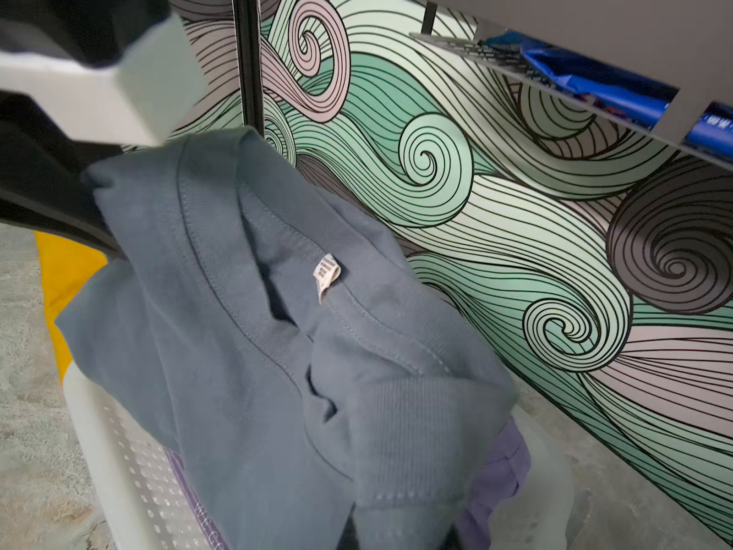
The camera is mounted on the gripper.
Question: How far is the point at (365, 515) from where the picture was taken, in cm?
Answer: 8.0 centimeters

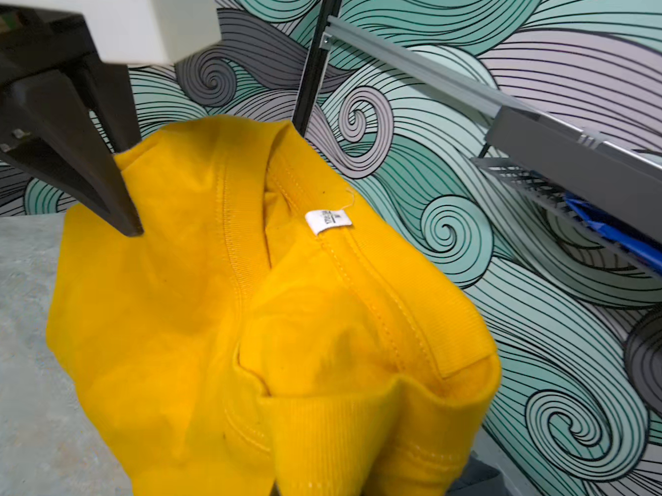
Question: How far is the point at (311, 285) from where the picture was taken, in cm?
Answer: 14.0 centimeters

